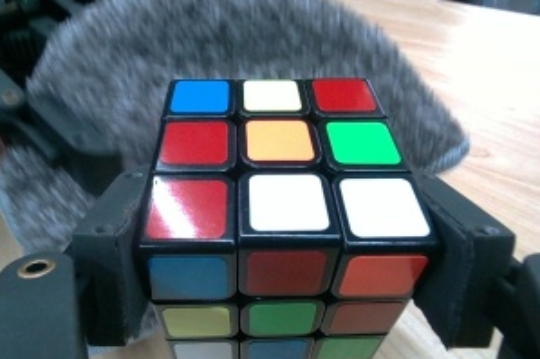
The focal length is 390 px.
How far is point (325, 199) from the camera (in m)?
0.079
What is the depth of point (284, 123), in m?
0.094
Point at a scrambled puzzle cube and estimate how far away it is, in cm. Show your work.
Position in the image: (286, 248)
Edges: (141, 222), (428, 219)
Apparent size = sqrt((428 - 141)**2 + (222 - 219)**2) = 287 px
Real size ~ 5.6 cm
Depth = focal length * real size / apparent size = 390 * 5.6 / 287 = 7.6 cm
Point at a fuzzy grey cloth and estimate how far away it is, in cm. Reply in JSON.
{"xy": [217, 18], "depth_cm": 12.6}
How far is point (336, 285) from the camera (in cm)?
8.0
